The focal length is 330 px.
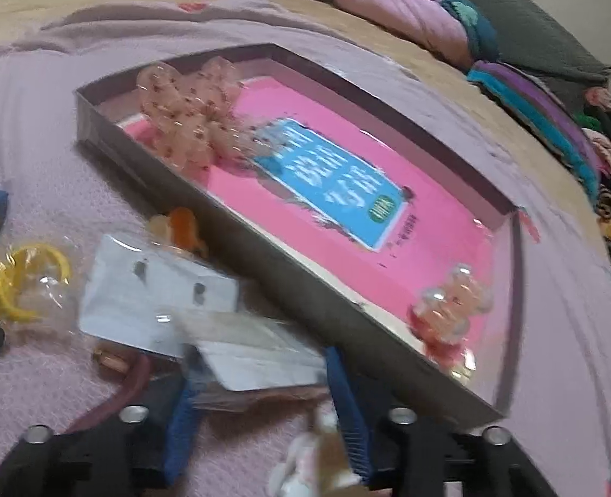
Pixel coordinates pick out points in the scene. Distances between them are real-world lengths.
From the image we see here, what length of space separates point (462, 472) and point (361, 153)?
0.261 meters

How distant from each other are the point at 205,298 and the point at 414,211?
0.185 metres

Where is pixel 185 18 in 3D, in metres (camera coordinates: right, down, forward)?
(-0.161, -0.341, 0.378)

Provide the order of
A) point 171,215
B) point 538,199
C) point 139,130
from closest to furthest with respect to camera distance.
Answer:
point 171,215, point 139,130, point 538,199

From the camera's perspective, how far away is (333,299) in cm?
13.3

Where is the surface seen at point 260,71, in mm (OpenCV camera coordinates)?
(-44, -193, 322)

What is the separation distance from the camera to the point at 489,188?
28.5 cm

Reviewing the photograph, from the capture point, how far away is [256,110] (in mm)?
270

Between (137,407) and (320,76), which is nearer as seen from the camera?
(137,407)

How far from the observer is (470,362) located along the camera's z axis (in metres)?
0.181

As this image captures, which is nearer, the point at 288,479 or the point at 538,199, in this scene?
the point at 288,479

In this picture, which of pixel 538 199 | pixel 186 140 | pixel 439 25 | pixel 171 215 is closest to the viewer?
pixel 171 215

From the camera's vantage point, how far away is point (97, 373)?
0.108 m

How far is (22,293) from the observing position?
108 millimetres

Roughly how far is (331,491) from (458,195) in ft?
0.936

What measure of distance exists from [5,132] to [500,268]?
399 millimetres

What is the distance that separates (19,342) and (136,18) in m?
0.435

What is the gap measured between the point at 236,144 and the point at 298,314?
11.3 centimetres

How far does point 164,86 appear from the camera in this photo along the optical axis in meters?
0.178

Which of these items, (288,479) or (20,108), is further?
(20,108)

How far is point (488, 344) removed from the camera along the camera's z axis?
0.184 meters

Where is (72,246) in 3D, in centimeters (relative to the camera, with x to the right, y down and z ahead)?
(-11.4, -0.3, 13.5)

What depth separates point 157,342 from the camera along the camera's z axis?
10.5 cm
